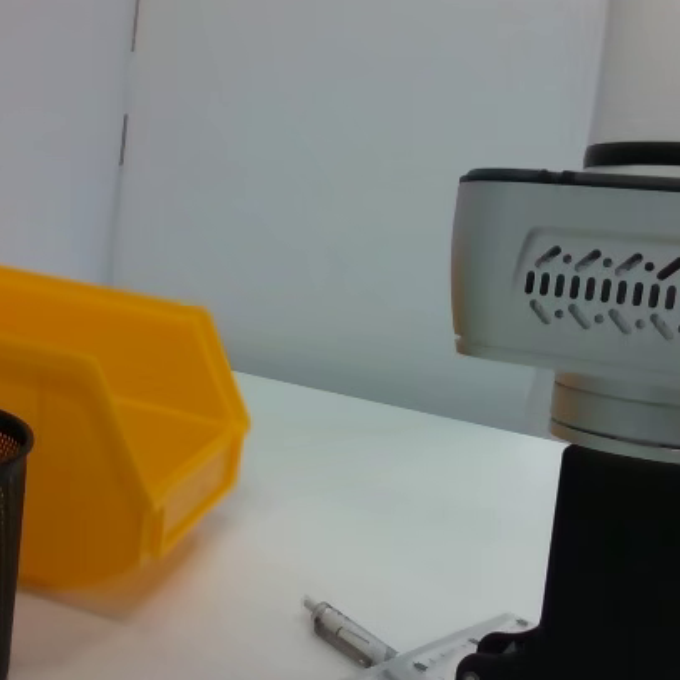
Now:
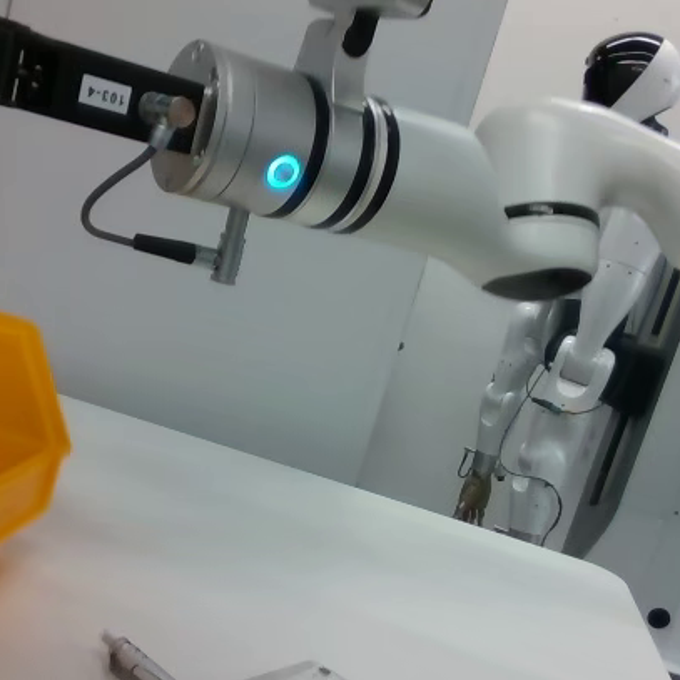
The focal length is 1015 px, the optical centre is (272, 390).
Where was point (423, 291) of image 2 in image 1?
hidden
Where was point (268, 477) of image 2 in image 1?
[434, 431]
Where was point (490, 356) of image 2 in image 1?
hidden
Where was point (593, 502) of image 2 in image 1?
out of view
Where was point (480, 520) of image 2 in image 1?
hidden
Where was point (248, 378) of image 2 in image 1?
[403, 334]
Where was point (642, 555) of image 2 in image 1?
out of view
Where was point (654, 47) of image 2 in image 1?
out of view
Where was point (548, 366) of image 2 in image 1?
out of view
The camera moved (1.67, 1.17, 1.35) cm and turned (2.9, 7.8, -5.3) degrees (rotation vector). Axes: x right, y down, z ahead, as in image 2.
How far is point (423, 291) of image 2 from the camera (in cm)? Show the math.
In image 1: hidden, so can't triangulate
Depth by eye ≈ 270.0 cm
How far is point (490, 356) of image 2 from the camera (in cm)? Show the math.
In image 1: hidden, so can't triangulate
Depth by eye ≈ 270.8 cm
